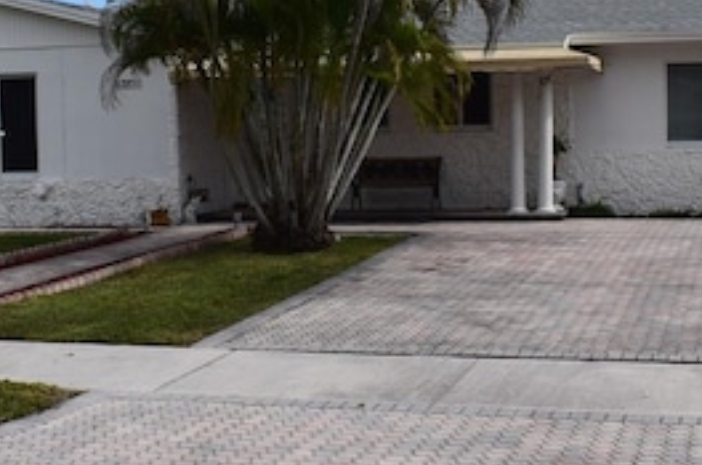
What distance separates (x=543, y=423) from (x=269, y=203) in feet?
30.6

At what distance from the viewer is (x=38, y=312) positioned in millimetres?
12874

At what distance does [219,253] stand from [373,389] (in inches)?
318

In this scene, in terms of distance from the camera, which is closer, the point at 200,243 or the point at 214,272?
the point at 214,272

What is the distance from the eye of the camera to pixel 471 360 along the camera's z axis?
10.6 m

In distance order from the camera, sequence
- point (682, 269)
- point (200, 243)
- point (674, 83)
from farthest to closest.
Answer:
point (674, 83)
point (200, 243)
point (682, 269)

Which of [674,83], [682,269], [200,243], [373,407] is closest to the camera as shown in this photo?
[373,407]

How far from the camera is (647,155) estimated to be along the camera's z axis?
72.4ft

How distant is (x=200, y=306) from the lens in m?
13.0

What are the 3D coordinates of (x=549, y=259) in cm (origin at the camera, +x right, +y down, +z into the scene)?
(232, 31, 1613)

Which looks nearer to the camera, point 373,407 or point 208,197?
point 373,407

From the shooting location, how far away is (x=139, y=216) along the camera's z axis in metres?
21.5

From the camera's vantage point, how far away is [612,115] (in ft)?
73.0

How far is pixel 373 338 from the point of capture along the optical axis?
11485 mm

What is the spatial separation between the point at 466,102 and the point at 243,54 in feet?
24.6

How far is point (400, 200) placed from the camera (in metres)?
22.9

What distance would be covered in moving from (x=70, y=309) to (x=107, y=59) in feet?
29.4

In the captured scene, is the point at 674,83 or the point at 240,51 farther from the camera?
the point at 674,83

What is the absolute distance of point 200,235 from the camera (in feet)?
63.8

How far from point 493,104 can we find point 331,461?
630 inches

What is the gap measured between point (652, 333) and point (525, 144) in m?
11.4

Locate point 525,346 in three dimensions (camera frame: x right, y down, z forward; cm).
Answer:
(138, 91, 1095)

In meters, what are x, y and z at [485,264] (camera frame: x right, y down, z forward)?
(1.54, 0.37, 15.79)
